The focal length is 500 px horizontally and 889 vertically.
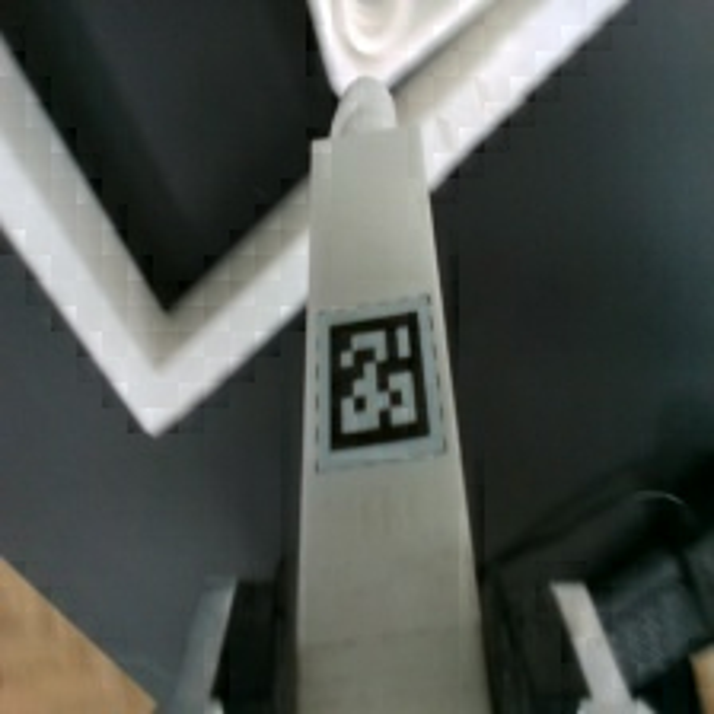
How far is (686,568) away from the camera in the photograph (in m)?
0.42

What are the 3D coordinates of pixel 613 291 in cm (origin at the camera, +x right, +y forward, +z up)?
(16.4, 33.0, 2.2)

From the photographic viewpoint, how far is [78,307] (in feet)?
0.81

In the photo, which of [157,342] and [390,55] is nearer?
[390,55]

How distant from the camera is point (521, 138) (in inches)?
11.08

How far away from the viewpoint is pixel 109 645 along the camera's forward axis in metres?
0.38

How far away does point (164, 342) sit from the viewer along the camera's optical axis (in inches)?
10.98

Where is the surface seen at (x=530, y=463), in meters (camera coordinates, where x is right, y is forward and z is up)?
(0.126, 0.377, -0.047)

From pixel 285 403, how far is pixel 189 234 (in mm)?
86

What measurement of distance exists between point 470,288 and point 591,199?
3.01 inches

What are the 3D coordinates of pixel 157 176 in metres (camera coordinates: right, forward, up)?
(-0.106, 0.261, 0.051)

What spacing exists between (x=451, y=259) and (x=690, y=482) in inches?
10.14

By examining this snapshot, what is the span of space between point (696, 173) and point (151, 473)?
1.172ft

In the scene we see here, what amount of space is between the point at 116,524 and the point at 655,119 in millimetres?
365

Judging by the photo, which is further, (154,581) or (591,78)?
(154,581)

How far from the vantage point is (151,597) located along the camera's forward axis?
0.37m

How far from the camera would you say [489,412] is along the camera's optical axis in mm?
352

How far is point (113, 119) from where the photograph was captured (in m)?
0.25

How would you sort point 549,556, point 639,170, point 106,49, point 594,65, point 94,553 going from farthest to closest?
point 549,556 > point 94,553 > point 639,170 > point 594,65 > point 106,49

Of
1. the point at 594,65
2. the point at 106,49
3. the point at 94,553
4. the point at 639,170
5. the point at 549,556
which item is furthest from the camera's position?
the point at 549,556

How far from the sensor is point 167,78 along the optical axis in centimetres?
24.5

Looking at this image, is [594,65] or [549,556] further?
[549,556]

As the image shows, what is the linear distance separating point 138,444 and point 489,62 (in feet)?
0.80
